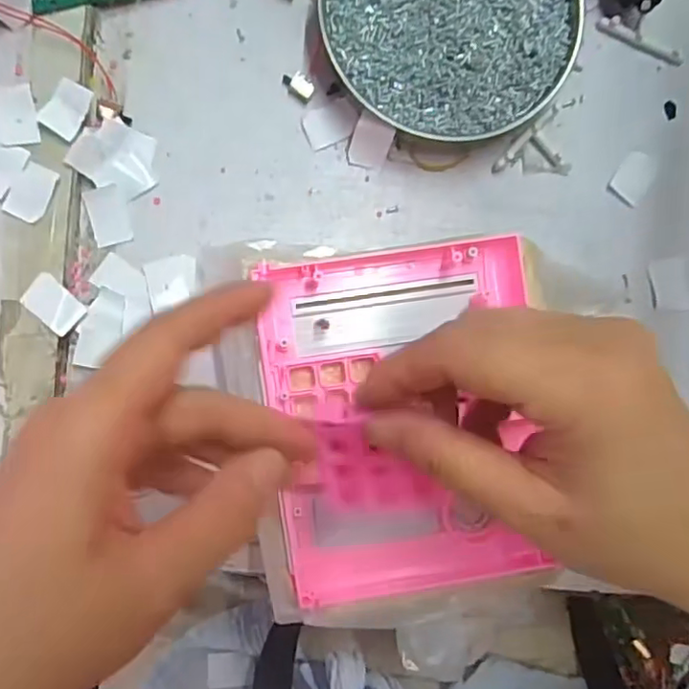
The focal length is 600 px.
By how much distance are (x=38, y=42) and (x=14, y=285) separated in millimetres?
127

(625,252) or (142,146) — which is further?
(625,252)

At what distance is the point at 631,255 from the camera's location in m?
0.358

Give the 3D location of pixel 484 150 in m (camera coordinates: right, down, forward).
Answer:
(0.076, -0.106, 0.349)

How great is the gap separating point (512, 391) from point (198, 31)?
274 millimetres

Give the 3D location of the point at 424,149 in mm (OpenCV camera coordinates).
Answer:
(43, -106, 343)

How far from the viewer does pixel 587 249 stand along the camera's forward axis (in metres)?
0.355

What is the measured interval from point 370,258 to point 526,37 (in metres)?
0.146

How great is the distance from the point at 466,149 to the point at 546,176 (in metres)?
0.049

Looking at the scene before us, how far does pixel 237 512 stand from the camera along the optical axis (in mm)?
175

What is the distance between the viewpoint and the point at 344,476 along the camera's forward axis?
0.242m

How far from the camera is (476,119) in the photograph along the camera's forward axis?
0.335 m

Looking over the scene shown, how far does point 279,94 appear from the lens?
1.108 feet

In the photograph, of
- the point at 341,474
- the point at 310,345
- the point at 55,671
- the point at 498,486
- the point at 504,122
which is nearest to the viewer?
the point at 55,671

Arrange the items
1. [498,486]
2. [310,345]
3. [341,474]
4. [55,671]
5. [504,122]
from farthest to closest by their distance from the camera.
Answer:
[504,122] → [310,345] → [341,474] → [498,486] → [55,671]

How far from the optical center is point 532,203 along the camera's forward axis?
1.156ft

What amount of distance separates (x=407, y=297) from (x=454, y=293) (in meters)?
0.023

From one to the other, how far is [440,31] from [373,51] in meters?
0.037

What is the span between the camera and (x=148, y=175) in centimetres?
32.3

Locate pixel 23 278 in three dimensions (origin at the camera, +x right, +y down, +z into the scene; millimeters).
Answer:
(-167, -34, 302)

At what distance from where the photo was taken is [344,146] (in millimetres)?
339

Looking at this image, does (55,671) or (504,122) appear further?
(504,122)

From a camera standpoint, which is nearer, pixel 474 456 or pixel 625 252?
pixel 474 456
